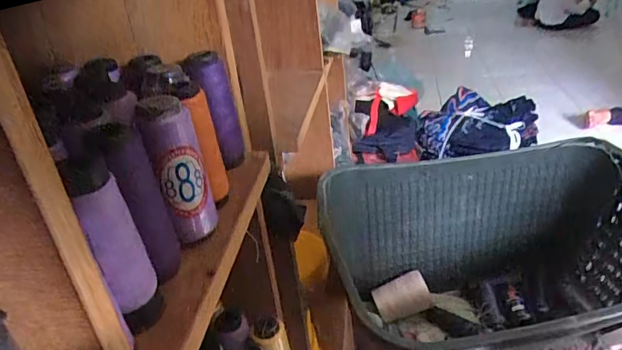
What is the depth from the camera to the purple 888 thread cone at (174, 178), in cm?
36.6
